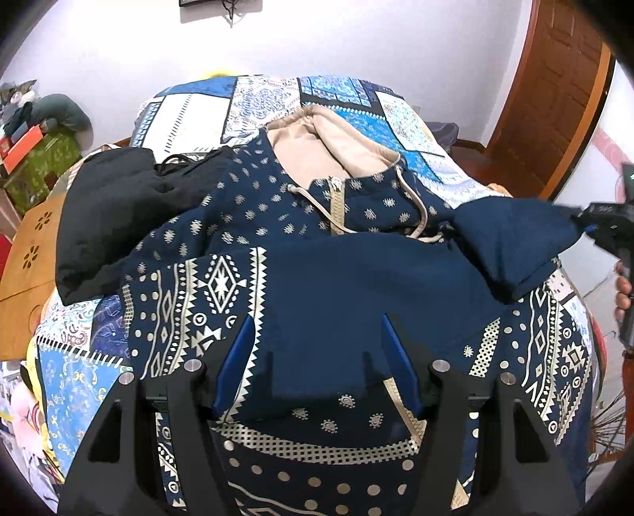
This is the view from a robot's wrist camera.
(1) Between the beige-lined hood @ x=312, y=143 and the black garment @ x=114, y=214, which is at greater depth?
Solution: The beige-lined hood is farther.
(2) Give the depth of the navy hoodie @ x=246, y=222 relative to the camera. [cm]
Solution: Close to 22.9 cm.
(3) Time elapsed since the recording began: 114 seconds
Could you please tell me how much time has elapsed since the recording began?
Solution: 114 seconds
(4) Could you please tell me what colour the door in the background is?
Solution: Brown
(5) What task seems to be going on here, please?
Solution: Folding clothes
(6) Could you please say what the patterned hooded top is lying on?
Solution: The patterned hooded top is lying on a patchwork quilt.
